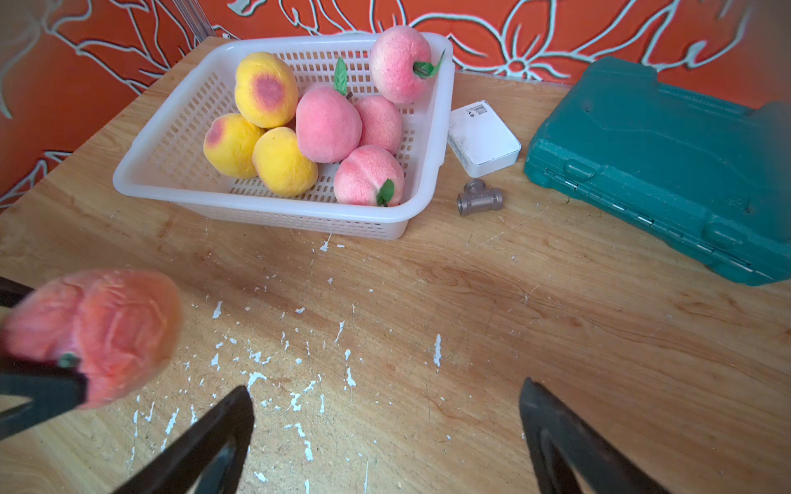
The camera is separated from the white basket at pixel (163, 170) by 340 millimeters.
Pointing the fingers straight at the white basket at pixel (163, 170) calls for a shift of 278 millimeters left and 8 millimeters up.
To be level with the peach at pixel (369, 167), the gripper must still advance 232 millimeters.
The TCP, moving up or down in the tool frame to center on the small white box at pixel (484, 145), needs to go 31 millimeters up.
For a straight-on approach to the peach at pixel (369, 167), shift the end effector 21 millimeters left and 22 millimeters up.
